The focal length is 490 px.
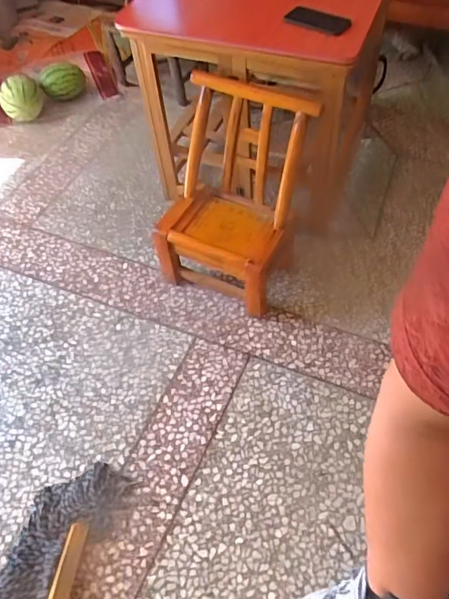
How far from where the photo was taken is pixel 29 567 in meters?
1.09

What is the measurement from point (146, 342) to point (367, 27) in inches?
39.27

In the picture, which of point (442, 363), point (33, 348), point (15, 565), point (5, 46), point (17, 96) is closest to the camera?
point (442, 363)

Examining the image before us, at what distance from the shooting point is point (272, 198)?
180.3 centimetres

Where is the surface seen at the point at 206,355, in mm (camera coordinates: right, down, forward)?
(-50, 153, 1386)

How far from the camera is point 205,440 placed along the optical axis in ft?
4.09

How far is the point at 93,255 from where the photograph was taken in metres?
1.62

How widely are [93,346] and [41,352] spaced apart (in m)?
0.15

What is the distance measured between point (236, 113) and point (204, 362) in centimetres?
66.9

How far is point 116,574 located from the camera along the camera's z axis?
110.8 cm

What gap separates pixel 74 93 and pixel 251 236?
135.1 centimetres

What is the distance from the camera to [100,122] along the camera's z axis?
2.04m

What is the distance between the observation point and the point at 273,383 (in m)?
1.32

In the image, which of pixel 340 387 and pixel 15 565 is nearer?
pixel 15 565

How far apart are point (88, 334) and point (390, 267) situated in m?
0.92

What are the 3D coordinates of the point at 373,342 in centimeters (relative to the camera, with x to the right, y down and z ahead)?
(41.4, 11.8, 136.6)

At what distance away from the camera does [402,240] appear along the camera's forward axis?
1.54m

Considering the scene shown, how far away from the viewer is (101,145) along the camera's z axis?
1970mm

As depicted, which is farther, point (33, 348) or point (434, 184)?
point (434, 184)

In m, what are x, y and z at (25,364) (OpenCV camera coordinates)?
(-0.551, 0.179, 1.406)

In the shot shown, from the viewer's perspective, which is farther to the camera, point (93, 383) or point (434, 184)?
point (434, 184)

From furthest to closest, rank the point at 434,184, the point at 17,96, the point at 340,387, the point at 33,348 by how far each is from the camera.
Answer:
the point at 17,96 → the point at 434,184 → the point at 33,348 → the point at 340,387

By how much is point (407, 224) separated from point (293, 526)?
97.5 cm
